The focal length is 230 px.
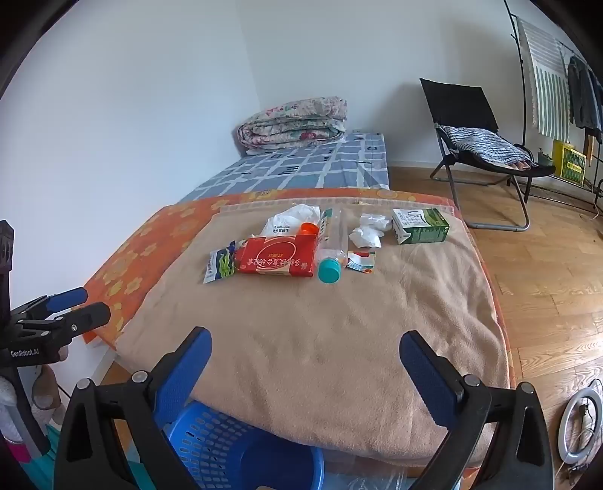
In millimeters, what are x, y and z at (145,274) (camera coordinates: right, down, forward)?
(-430, 33, 527)

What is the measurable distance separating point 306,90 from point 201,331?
2.021m

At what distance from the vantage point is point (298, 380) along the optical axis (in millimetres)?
261

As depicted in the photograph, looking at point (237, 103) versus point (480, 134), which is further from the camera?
point (237, 103)

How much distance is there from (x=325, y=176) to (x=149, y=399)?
909mm

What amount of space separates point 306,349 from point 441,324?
0.633 feet

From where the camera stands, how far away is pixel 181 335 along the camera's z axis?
1.109 ft

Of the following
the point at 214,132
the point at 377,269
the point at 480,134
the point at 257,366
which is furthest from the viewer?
the point at 214,132

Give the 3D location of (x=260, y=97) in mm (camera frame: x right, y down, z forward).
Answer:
(-372, -1439, 1627)

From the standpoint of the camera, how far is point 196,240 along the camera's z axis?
57.2 cm

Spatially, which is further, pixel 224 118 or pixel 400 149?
pixel 400 149

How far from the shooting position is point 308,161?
108.9 cm

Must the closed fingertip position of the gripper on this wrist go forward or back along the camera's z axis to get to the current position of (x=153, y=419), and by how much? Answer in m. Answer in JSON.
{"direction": "back", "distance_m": 0.084}

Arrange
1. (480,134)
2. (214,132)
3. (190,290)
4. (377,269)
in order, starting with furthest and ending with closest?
(214,132), (480,134), (190,290), (377,269)

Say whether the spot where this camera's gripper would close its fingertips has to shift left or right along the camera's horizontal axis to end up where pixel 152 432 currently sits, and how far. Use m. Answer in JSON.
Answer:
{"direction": "left", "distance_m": 0.042}

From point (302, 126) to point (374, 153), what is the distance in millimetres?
549

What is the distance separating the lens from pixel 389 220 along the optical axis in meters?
0.424

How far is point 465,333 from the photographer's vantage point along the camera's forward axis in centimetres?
25.4

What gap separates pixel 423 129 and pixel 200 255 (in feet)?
6.020

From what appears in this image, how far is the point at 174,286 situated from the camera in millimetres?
438

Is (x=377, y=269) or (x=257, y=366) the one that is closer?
(x=257, y=366)

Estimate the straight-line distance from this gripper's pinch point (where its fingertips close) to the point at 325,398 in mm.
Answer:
168

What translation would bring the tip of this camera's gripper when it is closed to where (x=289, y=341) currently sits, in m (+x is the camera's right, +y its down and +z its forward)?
(-0.021, 0.072, 0.176)

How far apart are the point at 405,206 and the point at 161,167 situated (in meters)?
1.093

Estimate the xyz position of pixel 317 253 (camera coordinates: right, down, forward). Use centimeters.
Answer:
(2.4, -1.6, 41.1)

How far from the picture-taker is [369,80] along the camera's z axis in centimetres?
133.1

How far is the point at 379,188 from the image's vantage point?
0.691 metres
